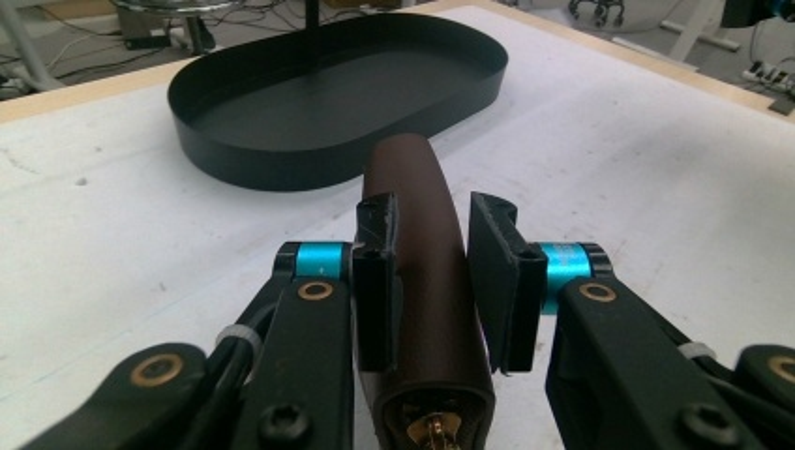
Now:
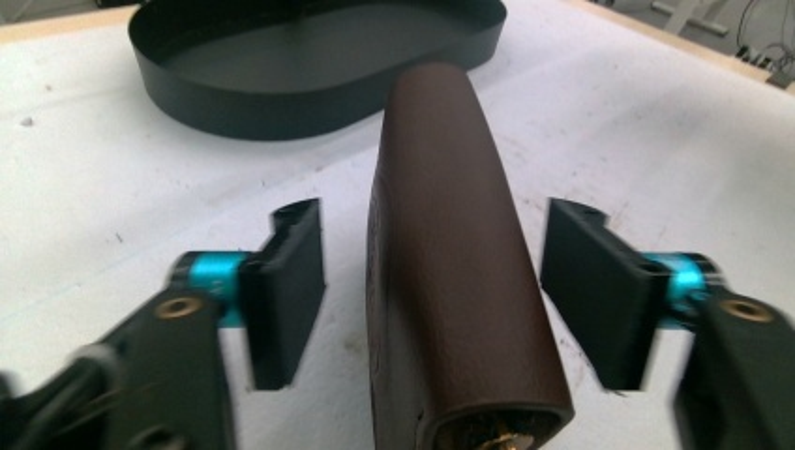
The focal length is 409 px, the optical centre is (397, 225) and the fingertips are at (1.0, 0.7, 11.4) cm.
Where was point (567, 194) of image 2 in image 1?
[566, 233]
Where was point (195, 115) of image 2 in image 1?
[225, 171]
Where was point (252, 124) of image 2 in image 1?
[275, 177]
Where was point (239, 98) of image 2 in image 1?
[262, 156]
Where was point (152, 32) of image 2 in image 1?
[186, 94]
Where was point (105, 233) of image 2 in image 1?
[151, 283]
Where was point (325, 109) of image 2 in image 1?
[339, 161]
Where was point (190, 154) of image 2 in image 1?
[221, 206]
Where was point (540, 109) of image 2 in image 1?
[542, 149]
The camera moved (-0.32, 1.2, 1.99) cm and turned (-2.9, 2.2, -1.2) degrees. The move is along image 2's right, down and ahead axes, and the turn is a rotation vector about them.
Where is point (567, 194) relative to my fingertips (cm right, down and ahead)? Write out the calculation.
In image 1: (566, 233)
Lens distortion: small
With the camera's turn undone = (566, 233) rotated by (2.9, -2.2, 1.2) degrees = (548, 216)
Shift in y = 216 - 194 = 22 px
Pixels from centre = 216 - 225 = -9 px
Depth = (focal length × move down - pixels from centre × move ahead) / shift = (409 × 1.2 - (-9) × 1.99) / 22 = (490.8 - (-17.91)) / 22 = 508.71 / 22 = 23.1 cm
Right of the camera = (x - centre x) × depth / focal length = (567 - 397) × 23.1 / 409 = 9.6 cm
Down from the camera = (y - centre y) × depth / focal length = (194 - 225) × 23.1 / 409 = -1.8 cm
From the fingertips = (right, down, depth) - fingertips = (9.6, -1.8, 23.1) - (1.0, 0.7, 11.4) = (8.6, -2.5, 11.7) cm
Would closing now pinch that exact spot? no
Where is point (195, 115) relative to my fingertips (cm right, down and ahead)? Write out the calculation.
In image 1: (225, 171)
Lens distortion: small
With the camera's turn undone = (225, 171) rotated by (2.9, -2.2, 1.2) degrees = (206, 145)
Shift in y = 145 - 115 = 30 px
Pixels from centre = 145 - 225 = -80 px
Depth = (focal length × move down - pixels from centre × move ahead) / shift = (409 × 1.2 - (-80) × 1.99) / 30 = (490.8 - (-159.2)) / 30 = 650 / 30 = 21.7 cm
Right of the camera = (x - centre x) × depth / focal length = (195 - 397) × 21.7 / 409 = -10.7 cm
Down from the camera = (y - centre y) × depth / focal length = (115 - 225) × 21.7 / 409 = -5.8 cm
From the fingertips = (right, down, depth) - fingertips = (-10.7, -5.8, 21.7) - (1.0, 0.7, 11.4) = (-11.7, -6.5, 10.3) cm
Would closing now pinch that exact spot? no
